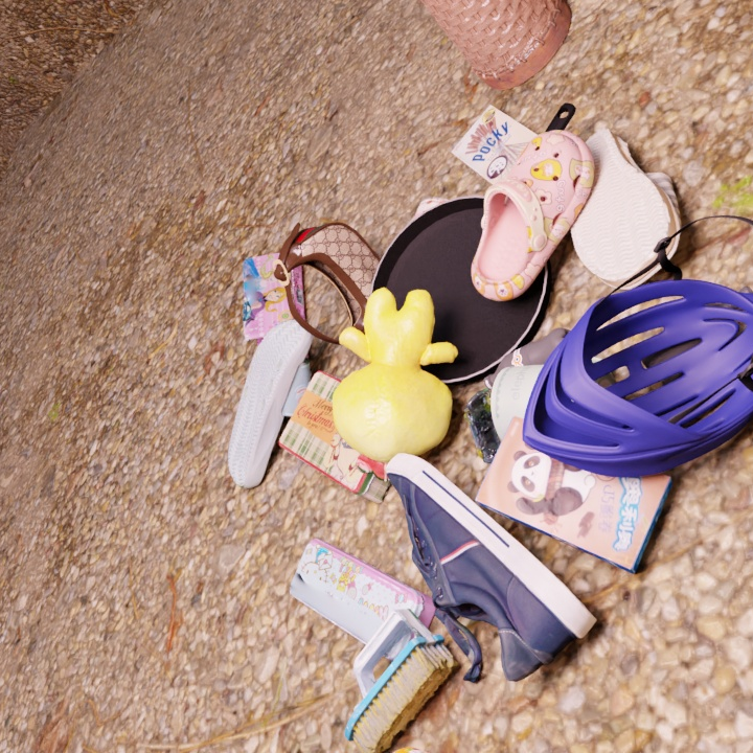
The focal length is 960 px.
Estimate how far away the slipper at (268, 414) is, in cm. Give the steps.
Edges: (294, 320), (235, 483)
True size parallel to the image plane ≈ 23.5 cm
Size in the image = √((294 - 235)² + (483 - 320)²) = 173 px
Depth = focal length · true size / size in the image = 960 · 23.5 / 173 = 130.4 cm
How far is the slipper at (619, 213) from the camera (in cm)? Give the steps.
Edges: (586, 143), (682, 224)
True size parallel to the image plane ≈ 13.2 cm
Size in the image = √((682 - 586)² + (224 - 143)²) = 126 px
Depth = focal length · true size / size in the image = 960 · 13.2 / 126 = 100.6 cm
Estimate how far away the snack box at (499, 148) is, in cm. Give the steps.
Edges: (513, 118), (471, 169)
True size parallel to the image plane ≈ 8.4 cm
Size in the image = √((513 - 471)² + (169 - 118)²) = 66 px
Depth = focal length · true size / size in the image = 960 · 8.4 / 66 = 122.2 cm
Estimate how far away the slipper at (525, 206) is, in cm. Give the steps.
Edges: (578, 137), (474, 288)
True size parallel to the image plane ≈ 19.4 cm
Size in the image = √((578 - 474)² + (288 - 137)²) = 183 px
Depth = focal length · true size / size in the image = 960 · 19.4 / 183 = 101.8 cm
